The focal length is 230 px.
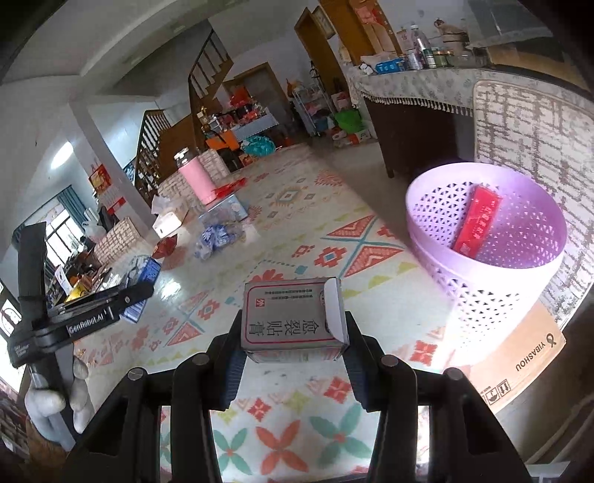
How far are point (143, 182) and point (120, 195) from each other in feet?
3.00

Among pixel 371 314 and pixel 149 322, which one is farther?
pixel 149 322

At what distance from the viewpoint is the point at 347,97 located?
2.84 meters

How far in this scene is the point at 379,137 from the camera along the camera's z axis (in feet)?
4.99

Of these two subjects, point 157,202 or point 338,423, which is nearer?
point 338,423

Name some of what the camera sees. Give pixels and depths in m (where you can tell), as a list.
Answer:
- small grey carton [290,319]: 0.097 m
- cardboard box [520,356]
- purple basket [482,282]: 0.136 m

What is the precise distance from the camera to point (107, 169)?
2085 millimetres

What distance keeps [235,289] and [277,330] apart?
0.20 meters

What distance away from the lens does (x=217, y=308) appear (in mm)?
275

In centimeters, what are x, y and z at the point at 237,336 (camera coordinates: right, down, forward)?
(-2.4, 3.5, 9.5)

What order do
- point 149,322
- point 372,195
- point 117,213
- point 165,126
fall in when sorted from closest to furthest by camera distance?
point 149,322
point 372,195
point 117,213
point 165,126

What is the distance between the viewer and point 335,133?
2899 mm

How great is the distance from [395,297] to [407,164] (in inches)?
60.96

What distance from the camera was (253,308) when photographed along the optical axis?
0.10 m

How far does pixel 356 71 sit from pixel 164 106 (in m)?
5.08

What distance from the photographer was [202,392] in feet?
0.20

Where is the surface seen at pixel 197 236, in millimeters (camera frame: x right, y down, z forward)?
(-220, -47, 494)

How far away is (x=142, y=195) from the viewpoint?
2918 mm
